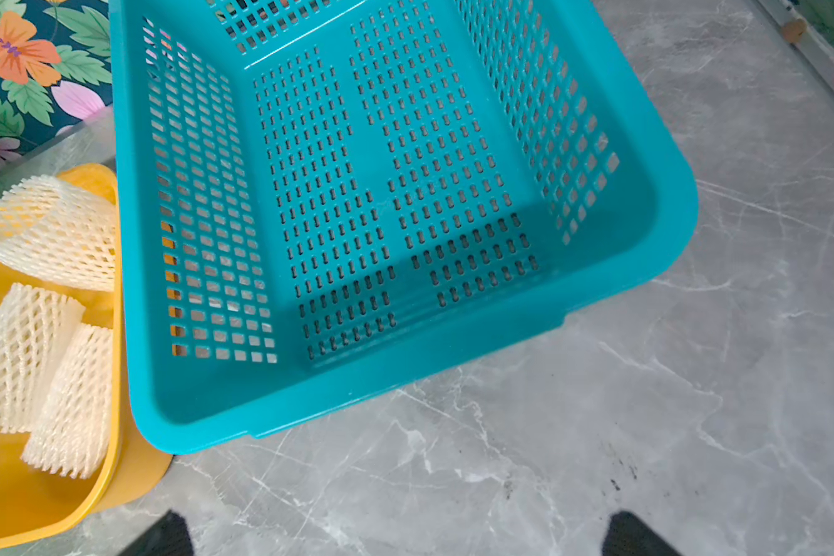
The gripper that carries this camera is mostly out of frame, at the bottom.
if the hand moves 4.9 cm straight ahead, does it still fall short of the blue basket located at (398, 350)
Yes.

